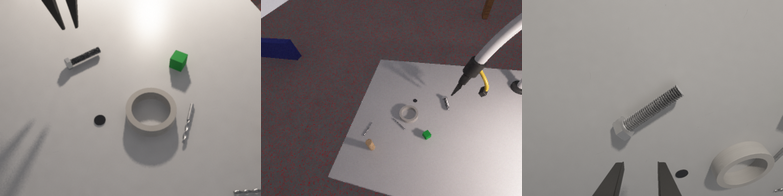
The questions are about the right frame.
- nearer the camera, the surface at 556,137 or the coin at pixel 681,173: The surface at 556,137.
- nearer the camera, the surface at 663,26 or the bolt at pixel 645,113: The surface at 663,26.
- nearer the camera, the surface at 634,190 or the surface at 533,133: The surface at 533,133.
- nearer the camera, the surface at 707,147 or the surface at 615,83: The surface at 615,83.
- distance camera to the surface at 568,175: 25.4 centimeters.
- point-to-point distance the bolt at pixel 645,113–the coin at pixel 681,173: 17.1 centimeters.
